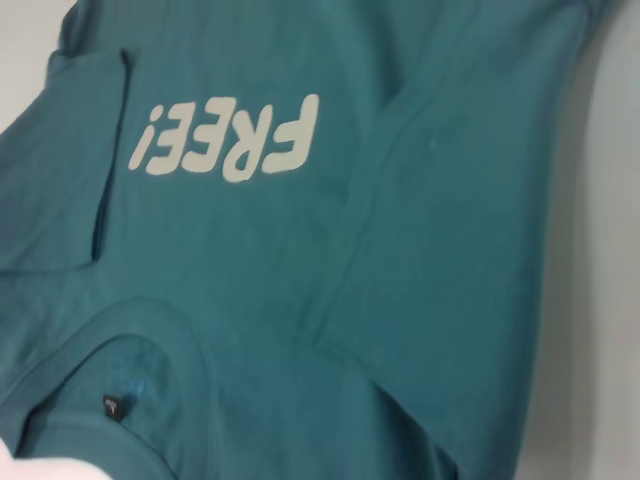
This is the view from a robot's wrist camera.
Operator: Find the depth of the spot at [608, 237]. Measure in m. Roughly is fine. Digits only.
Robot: 0.24
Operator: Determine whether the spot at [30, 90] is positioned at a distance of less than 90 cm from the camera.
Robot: yep
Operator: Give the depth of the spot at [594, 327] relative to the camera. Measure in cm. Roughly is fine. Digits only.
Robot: 23
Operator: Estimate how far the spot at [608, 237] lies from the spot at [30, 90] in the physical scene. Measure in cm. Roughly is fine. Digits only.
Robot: 59
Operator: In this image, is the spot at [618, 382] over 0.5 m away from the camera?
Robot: nope
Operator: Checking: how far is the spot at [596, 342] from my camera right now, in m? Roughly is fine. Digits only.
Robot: 0.23
